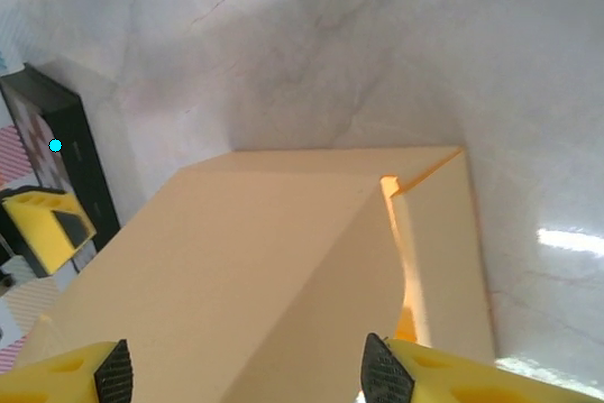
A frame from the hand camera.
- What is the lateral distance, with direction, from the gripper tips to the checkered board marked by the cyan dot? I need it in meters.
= 0.198 left
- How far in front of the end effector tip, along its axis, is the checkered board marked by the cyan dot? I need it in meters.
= 0.374
